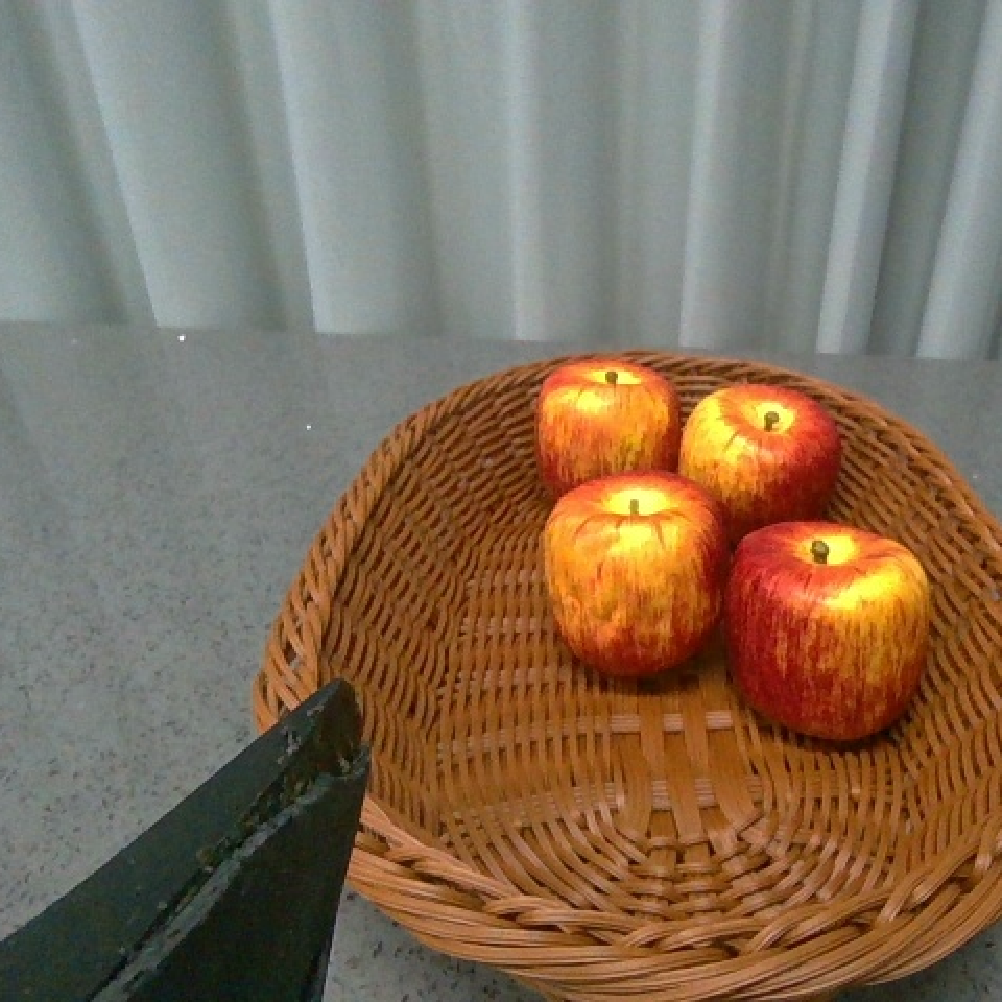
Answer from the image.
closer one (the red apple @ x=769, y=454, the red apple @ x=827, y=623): the red apple @ x=827, y=623
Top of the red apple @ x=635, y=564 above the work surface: 7.4 centimeters
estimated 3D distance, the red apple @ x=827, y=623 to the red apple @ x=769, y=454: 10.5 centimeters
